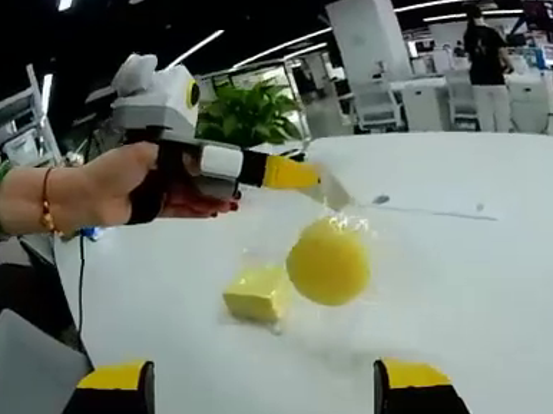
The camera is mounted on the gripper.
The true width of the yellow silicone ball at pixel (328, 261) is 6.8 cm.
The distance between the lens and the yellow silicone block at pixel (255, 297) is 38.7 cm.
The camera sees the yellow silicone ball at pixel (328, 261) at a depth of 24.4 cm.
